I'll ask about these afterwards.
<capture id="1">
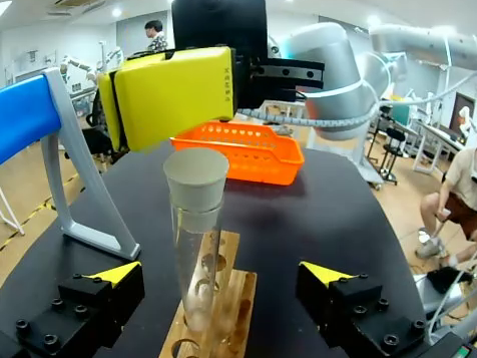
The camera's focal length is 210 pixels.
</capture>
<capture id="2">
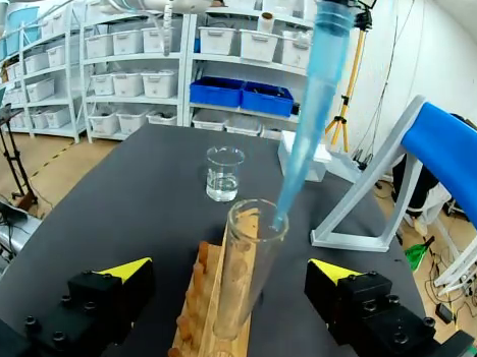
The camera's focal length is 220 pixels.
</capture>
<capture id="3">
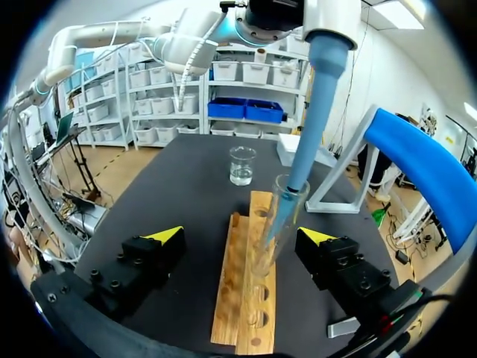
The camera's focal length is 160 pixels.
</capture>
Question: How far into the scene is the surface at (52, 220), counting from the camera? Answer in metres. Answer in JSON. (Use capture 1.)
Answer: {"value_m": 1.22}

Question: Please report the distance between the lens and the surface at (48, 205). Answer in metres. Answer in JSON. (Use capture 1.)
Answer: {"value_m": 1.34}

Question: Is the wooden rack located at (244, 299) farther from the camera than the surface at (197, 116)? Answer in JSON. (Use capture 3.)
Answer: {"value": false}

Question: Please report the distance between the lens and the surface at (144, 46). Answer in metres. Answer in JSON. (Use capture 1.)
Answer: {"value_m": 4.46}

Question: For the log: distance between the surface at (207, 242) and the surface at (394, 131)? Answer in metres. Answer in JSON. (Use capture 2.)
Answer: {"value_m": 0.30}

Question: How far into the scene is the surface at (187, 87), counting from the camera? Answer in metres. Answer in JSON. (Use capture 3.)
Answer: {"value_m": 1.96}

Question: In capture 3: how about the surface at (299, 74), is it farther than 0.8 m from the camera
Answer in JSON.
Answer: {"value": true}

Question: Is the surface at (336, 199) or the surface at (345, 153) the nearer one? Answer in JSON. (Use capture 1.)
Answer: {"value": "surface at (336, 199)"}

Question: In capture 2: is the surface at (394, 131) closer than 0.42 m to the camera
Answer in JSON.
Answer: {"value": true}

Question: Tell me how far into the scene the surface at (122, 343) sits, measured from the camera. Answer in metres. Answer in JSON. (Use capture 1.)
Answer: {"value_m": 0.16}

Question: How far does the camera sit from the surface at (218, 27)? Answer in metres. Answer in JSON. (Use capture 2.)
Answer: {"value_m": 1.69}

